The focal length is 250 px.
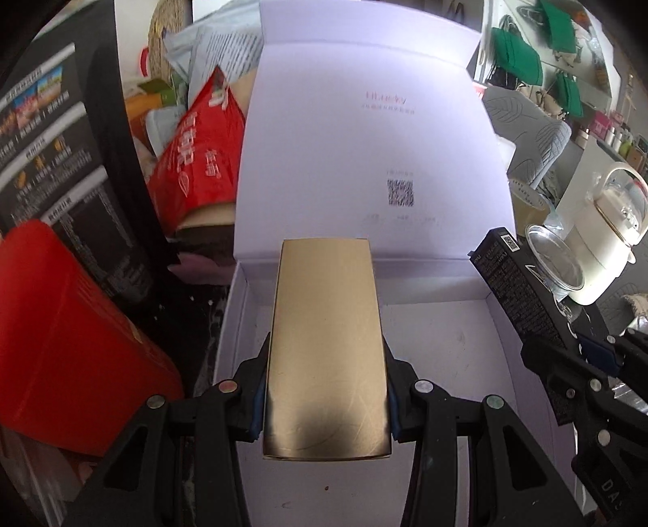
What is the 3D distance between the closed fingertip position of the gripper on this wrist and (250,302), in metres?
0.066

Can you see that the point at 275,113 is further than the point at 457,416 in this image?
Yes

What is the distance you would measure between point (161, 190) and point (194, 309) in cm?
10.7

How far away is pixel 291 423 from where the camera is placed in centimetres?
7.4

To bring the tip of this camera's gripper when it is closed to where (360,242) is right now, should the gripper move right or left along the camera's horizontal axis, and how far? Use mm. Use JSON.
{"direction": "right", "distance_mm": 19}

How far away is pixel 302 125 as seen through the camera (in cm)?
15.9

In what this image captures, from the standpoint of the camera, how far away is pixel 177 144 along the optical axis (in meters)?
0.168

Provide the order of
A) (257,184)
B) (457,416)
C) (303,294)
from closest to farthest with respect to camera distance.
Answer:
(457,416), (303,294), (257,184)

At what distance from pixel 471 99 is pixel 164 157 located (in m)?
0.304

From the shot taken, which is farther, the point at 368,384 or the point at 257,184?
the point at 257,184

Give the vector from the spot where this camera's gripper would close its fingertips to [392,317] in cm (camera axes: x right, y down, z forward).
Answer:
(5.6, 0.0, 6.2)

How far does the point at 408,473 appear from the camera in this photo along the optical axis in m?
0.117

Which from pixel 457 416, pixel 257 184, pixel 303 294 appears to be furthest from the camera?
pixel 257 184

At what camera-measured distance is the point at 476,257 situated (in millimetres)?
121

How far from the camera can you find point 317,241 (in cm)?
12.2

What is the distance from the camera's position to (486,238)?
11.2 cm

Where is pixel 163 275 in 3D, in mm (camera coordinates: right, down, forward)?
(-140, 1, 186)

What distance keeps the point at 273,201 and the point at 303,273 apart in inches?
2.73

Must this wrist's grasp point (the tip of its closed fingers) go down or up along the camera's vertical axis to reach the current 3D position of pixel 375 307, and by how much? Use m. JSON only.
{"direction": "up", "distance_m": 0.021}

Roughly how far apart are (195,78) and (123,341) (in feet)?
1.158

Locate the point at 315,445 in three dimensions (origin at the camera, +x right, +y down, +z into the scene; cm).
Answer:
(-0.2, 5.7, 6.9)

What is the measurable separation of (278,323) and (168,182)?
15.8cm

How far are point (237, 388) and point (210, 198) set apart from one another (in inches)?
5.21

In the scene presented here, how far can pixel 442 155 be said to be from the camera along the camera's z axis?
0.162m

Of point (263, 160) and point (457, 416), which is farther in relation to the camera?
point (263, 160)

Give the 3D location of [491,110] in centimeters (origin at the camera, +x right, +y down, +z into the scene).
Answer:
(42.9, -41.6, 41.7)

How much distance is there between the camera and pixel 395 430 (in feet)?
0.218
